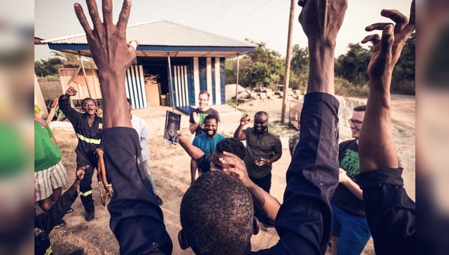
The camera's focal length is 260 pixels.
How long is the man with beard at pixel column 84, row 143?

Roughly 2.19 meters.

How far apart, point to point, are the man with beard at pixel column 84, row 143 and the dark trousers at pixel column 266, row 188?

Roughly 3.06 meters.

